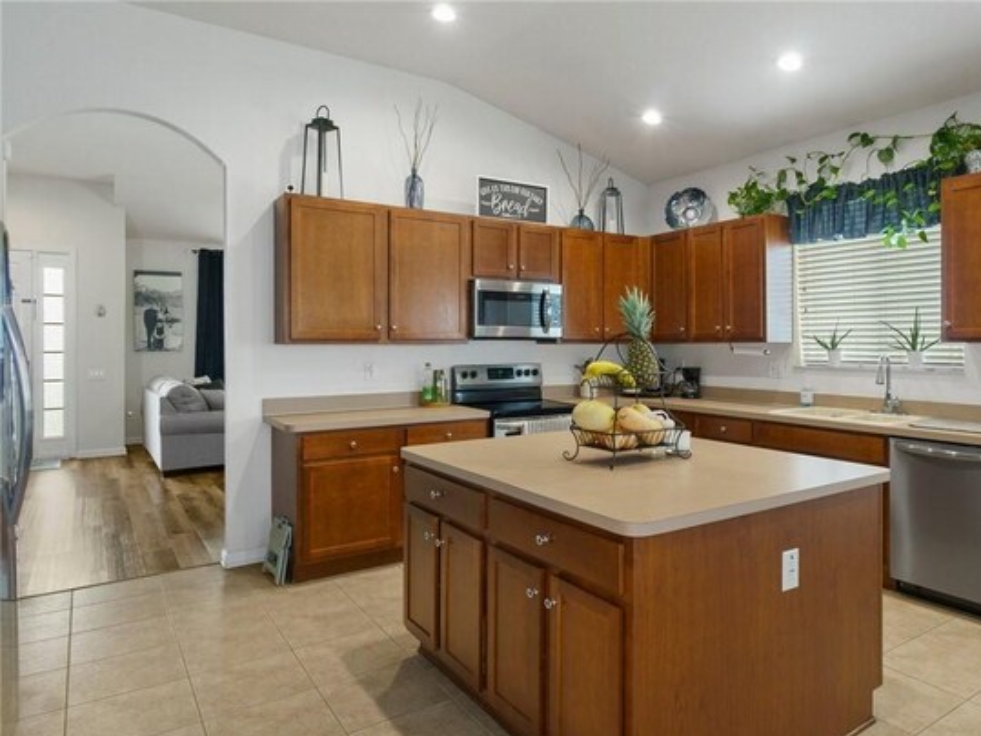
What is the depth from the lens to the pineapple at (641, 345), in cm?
235.0
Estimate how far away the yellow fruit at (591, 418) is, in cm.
234.8
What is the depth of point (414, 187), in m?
4.500
